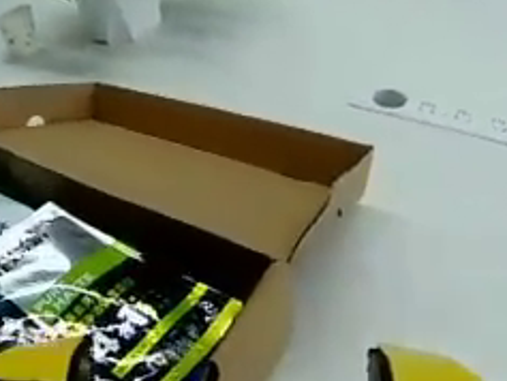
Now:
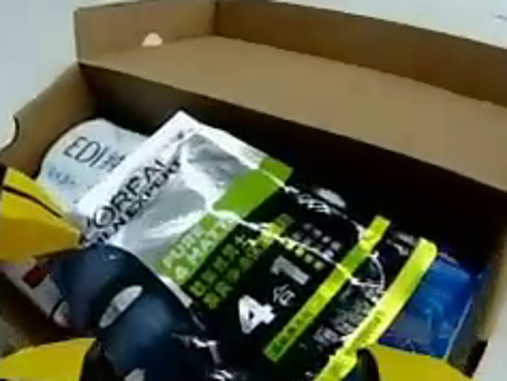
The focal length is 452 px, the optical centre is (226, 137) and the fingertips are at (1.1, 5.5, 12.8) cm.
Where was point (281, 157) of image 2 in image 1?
[120, 236]
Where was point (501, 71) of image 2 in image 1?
[319, 154]
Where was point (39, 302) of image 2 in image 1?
out of view
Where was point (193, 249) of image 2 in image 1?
[58, 298]
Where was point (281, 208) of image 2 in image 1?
[126, 273]
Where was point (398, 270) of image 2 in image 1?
[211, 322]
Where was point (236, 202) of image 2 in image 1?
[89, 268]
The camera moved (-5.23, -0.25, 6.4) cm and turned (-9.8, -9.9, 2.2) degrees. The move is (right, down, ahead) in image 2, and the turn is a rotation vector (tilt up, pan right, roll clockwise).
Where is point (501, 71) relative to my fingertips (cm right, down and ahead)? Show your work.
Same point in image 1: (319, 154)
Lens distortion: too large to triangulate
Depth by eye ≈ 26.5 cm
Right of the camera ≈ 18.7 cm
Down from the camera ≈ -4.5 cm
From the fingertips = (right, down, depth) − fingertips = (18.7, -4.5, 26.5) − (1.1, 5.5, 12.8) = (17.6, -10.0, 13.7) cm
Between the fingers? no
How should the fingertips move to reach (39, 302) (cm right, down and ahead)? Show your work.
Same point in image 1: out of view, so can't triangulate
Depth by eye ≈ 23.8 cm
Right of the camera ≈ -11.1 cm
Down from the camera ≈ 9.8 cm
From the fingertips = (right, down, depth) − fingertips = (-11.1, 9.8, 23.8) − (1.1, 5.5, 12.8) = (-12.2, 4.3, 11.0) cm
Between the fingers? no
